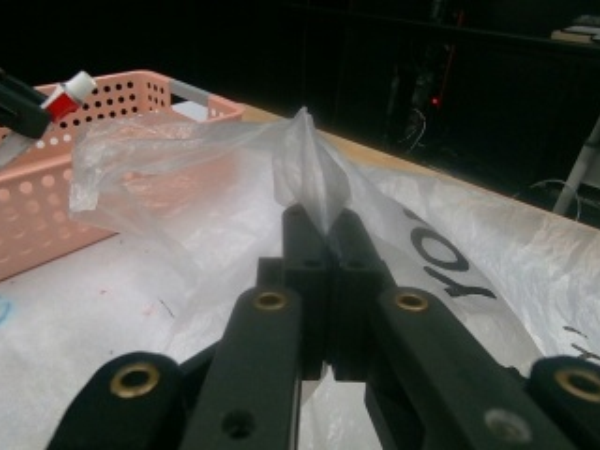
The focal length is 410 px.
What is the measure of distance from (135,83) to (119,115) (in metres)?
0.05

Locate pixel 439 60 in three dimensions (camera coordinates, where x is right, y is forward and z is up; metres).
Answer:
(0.643, 1.902, 0.758)

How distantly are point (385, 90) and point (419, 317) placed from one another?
179.3cm

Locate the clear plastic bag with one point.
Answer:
(197, 177)

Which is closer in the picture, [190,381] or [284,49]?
[190,381]

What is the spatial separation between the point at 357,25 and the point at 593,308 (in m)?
1.12

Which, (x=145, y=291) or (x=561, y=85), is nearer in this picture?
(x=145, y=291)

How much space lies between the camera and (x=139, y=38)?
1.00 m

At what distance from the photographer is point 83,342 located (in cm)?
25.4

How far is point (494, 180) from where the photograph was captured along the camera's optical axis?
5.771 ft

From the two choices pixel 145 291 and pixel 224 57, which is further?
pixel 224 57

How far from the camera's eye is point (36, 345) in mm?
250

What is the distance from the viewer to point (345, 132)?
175.8 cm

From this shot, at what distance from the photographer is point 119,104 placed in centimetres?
51.2

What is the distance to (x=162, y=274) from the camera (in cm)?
31.0

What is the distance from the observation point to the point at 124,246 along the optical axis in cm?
33.9

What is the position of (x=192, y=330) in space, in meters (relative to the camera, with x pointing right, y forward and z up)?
(-0.070, 0.263, -0.069)

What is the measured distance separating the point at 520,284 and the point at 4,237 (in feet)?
1.24
